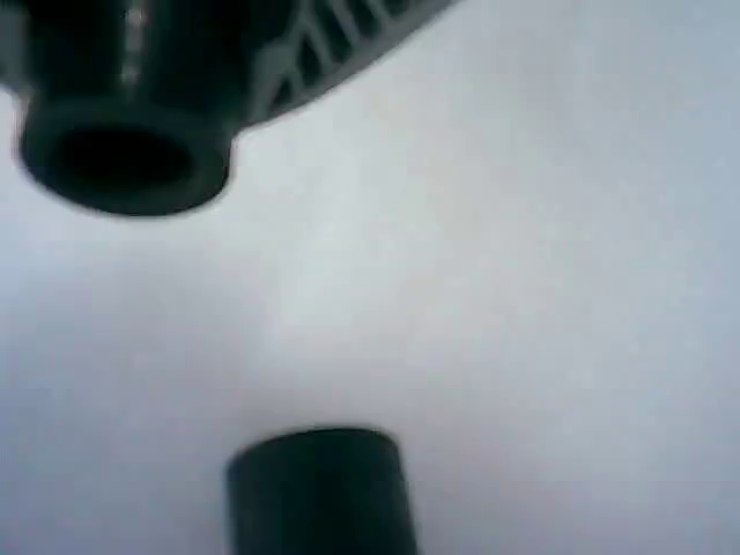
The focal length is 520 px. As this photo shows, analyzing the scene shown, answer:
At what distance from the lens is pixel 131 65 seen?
0.198 feet

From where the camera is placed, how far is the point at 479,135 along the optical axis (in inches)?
5.91

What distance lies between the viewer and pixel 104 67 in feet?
0.198

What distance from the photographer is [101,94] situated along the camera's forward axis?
0.061 meters

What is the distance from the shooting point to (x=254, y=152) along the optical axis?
15.6 centimetres

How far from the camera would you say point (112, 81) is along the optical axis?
0.198 ft

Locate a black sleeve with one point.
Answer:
[123,162]

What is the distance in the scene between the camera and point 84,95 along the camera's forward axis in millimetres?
61
